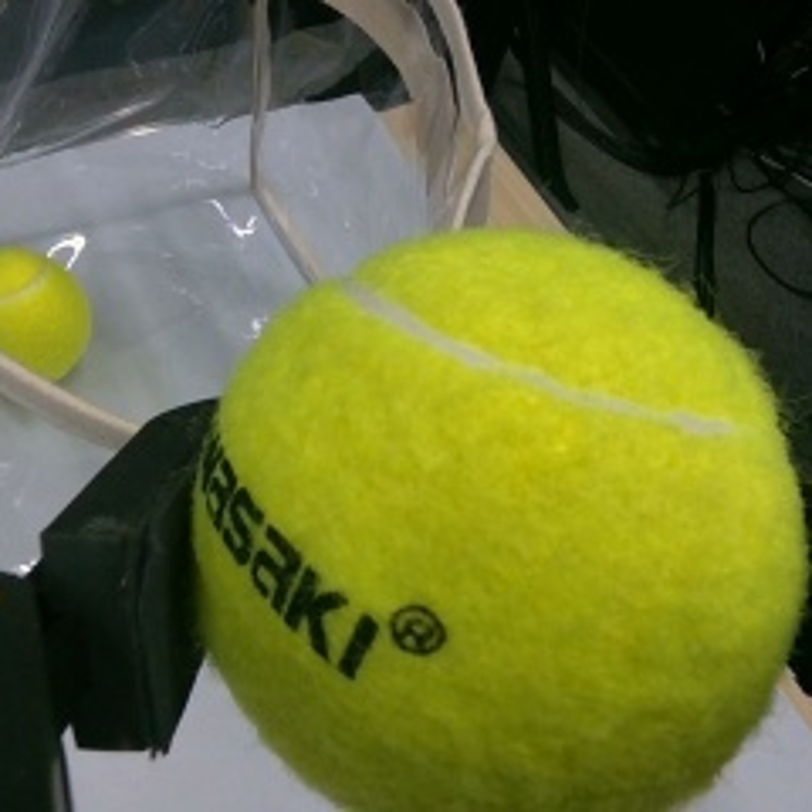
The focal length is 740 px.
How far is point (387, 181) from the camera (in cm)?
50.1
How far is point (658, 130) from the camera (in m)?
1.605
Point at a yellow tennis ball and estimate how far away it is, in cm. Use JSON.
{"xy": [502, 522], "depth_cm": 5.9}
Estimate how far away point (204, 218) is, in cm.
44.9
